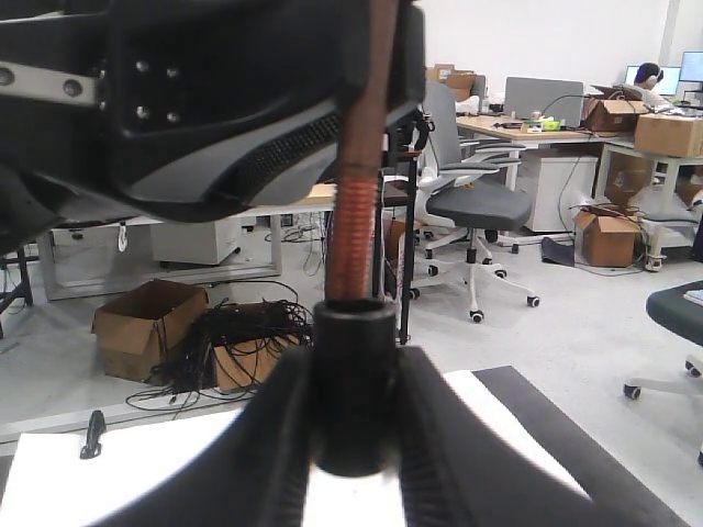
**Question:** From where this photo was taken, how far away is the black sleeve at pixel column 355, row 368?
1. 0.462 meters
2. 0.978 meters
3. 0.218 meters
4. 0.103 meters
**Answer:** 4. 0.103 meters

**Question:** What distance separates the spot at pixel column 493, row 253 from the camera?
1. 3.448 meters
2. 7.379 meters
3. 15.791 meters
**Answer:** 1. 3.448 meters

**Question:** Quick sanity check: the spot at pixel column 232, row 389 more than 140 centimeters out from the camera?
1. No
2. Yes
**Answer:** 2. Yes

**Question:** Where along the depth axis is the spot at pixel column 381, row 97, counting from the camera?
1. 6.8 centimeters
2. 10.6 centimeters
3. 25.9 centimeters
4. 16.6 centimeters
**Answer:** 2. 10.6 centimeters

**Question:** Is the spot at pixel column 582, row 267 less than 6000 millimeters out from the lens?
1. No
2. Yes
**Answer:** 2. Yes

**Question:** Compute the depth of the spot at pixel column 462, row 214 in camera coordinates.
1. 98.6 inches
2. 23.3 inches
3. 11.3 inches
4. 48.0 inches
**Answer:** 1. 98.6 inches

